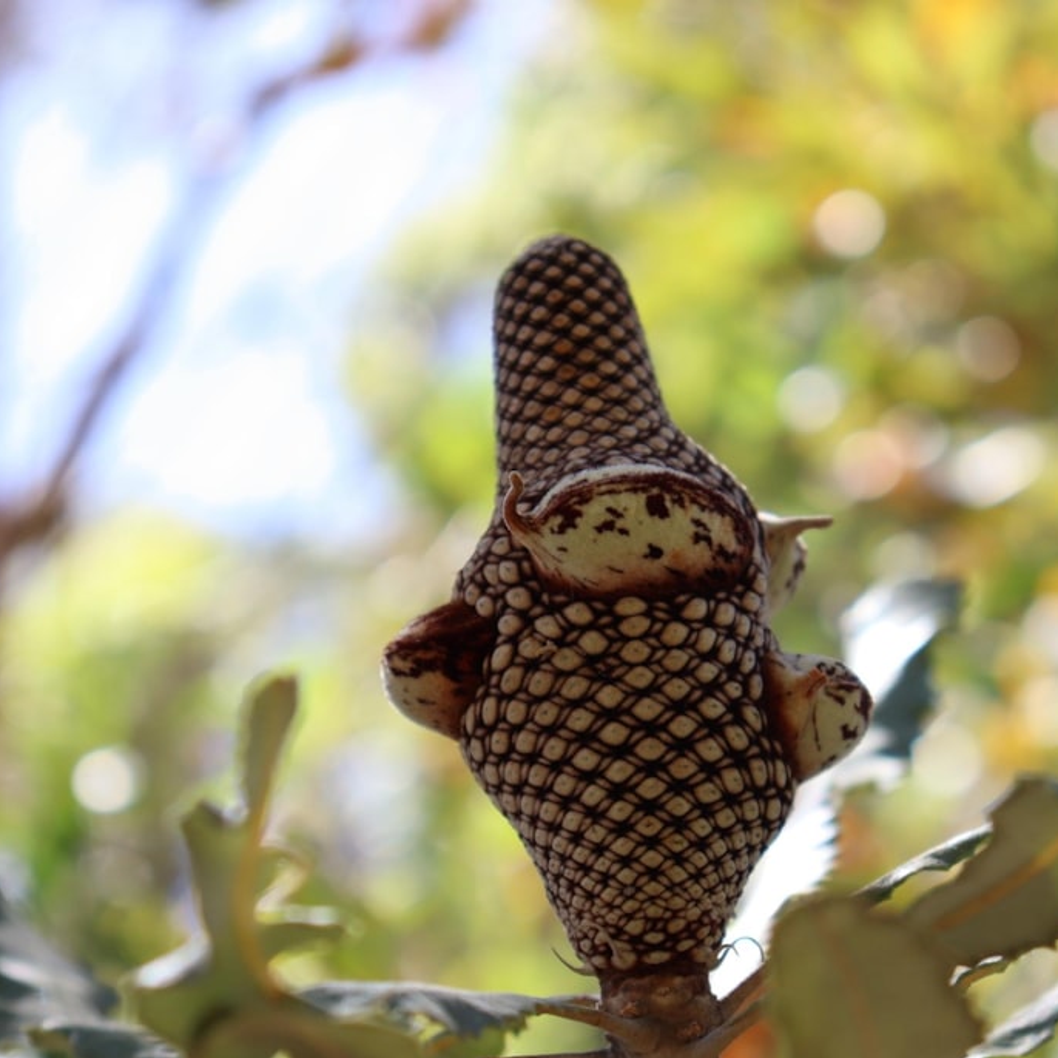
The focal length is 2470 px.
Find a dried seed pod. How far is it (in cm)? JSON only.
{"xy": [620, 637], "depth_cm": 36.7}
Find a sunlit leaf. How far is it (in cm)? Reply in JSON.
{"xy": [232, 912], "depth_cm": 31.1}
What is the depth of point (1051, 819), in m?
0.334
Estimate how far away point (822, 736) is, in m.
0.375
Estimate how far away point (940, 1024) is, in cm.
31.8
